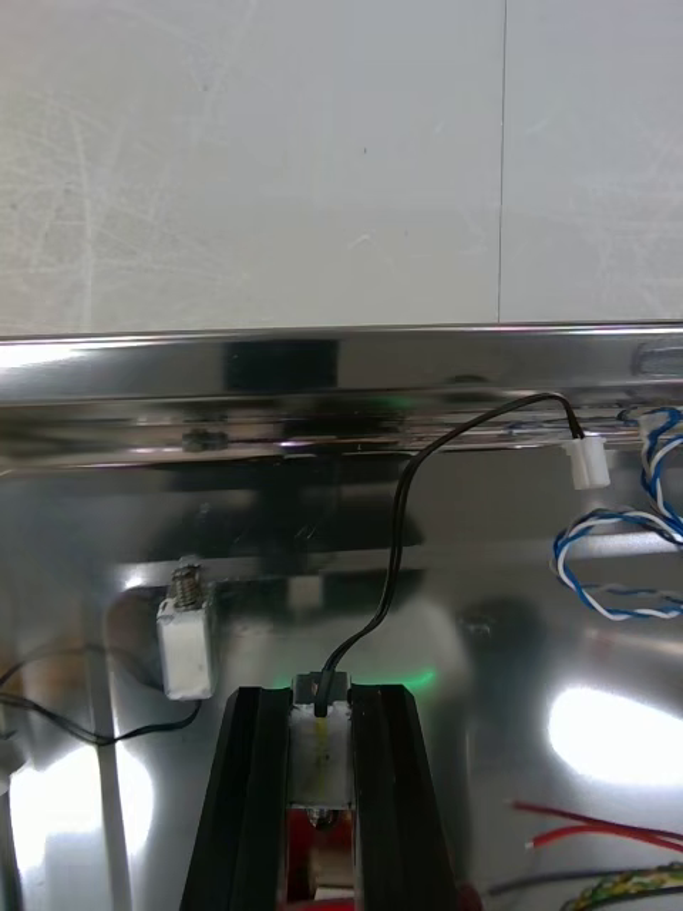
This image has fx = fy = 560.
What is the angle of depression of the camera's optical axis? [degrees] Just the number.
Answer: 78
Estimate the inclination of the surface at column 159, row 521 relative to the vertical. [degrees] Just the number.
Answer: 90
